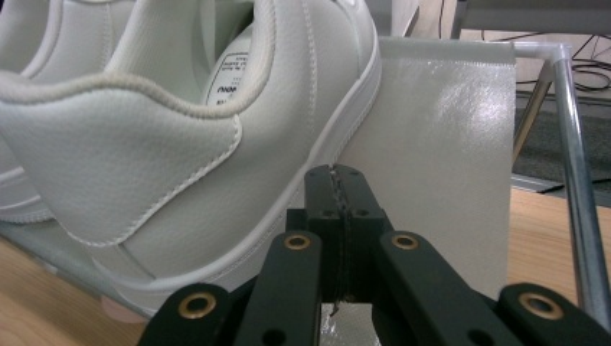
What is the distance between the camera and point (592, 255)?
12.7 centimetres

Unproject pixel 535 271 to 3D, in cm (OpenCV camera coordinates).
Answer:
(22.4, 9.7, 30.2)

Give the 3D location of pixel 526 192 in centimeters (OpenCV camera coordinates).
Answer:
(25.8, 2.3, 36.1)

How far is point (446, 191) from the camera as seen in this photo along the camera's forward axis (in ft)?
0.55

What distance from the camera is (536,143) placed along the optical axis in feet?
4.35

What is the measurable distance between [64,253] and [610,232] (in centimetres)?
46.2

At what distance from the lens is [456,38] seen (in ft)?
4.72

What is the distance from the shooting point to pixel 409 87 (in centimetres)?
22.8

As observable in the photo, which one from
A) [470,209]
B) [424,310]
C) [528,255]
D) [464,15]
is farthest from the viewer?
[464,15]

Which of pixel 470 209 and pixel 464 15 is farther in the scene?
pixel 464 15

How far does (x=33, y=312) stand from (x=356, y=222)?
0.45m

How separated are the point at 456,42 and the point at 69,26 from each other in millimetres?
261

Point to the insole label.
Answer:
(232, 78)

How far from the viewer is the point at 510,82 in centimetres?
21.1

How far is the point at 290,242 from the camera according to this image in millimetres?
73

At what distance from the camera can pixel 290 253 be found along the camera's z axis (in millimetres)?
68

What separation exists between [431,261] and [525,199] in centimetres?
36.9

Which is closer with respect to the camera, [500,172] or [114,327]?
[500,172]
